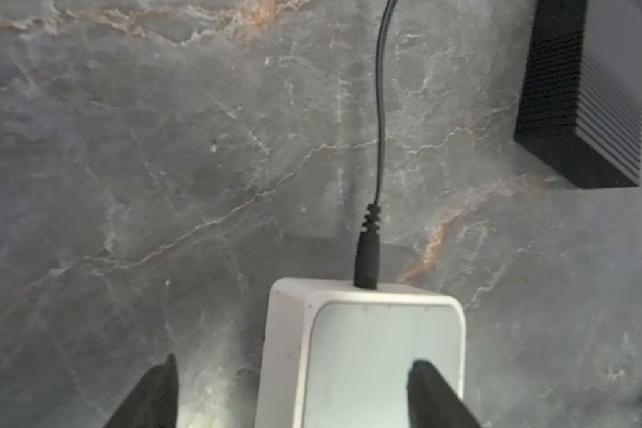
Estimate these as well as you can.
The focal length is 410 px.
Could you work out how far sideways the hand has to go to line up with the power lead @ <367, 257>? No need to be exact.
3 centimetres right
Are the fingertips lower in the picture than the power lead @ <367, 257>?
yes
